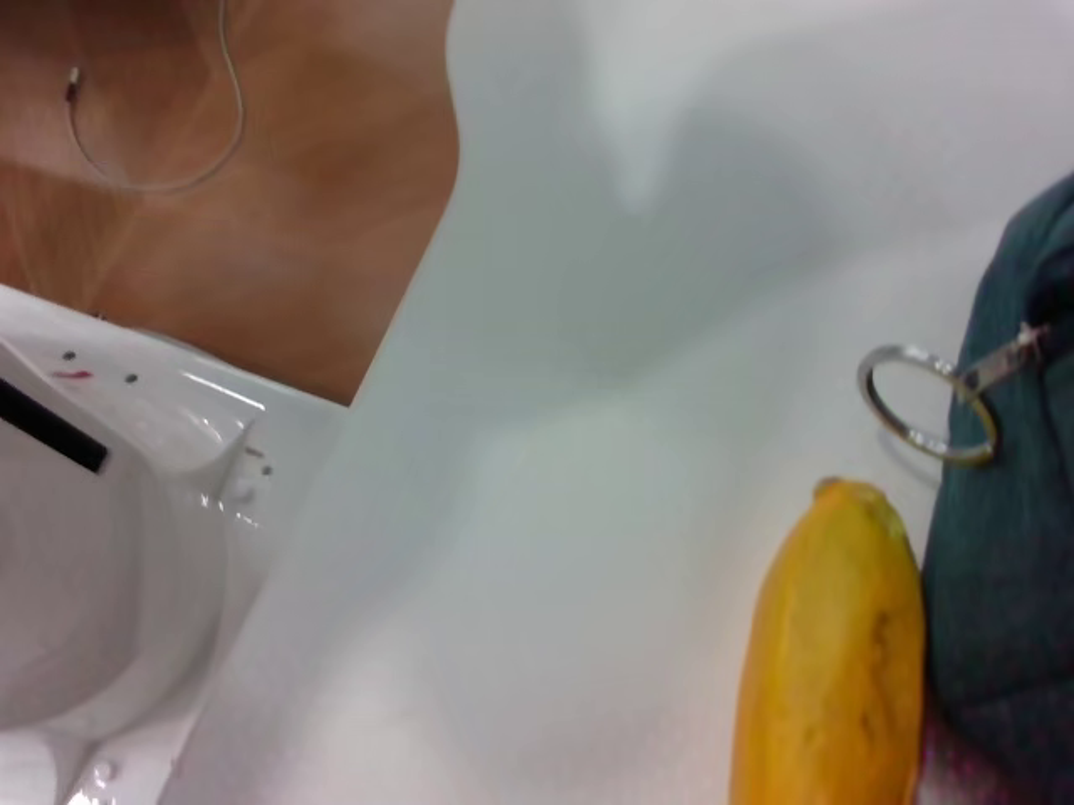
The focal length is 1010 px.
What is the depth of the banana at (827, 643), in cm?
22.4
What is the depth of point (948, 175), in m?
0.29
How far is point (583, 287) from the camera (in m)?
0.28
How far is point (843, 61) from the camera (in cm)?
30.2
